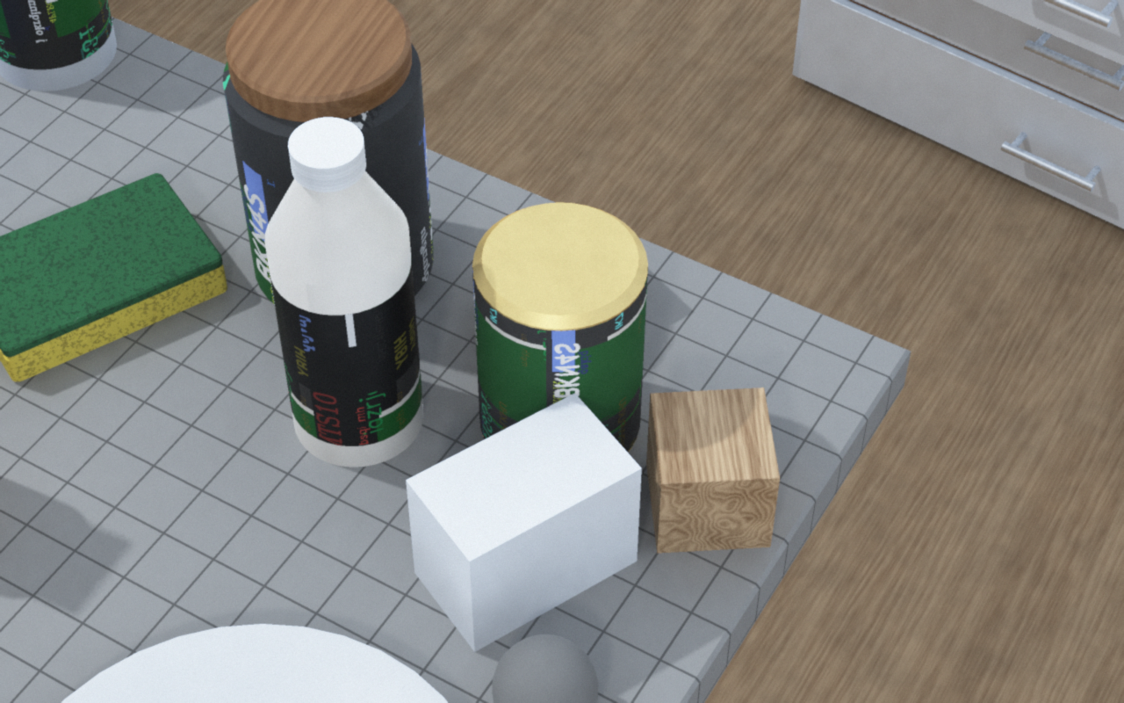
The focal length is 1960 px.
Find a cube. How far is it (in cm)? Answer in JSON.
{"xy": [711, 470], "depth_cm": 82.6}
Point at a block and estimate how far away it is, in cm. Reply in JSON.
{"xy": [524, 520], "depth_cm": 78.9}
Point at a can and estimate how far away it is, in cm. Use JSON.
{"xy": [560, 316], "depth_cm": 80.3}
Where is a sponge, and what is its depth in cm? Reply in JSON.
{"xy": [100, 274], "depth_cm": 93.5}
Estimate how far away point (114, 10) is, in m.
2.475
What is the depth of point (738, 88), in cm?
237.8
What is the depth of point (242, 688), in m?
0.801
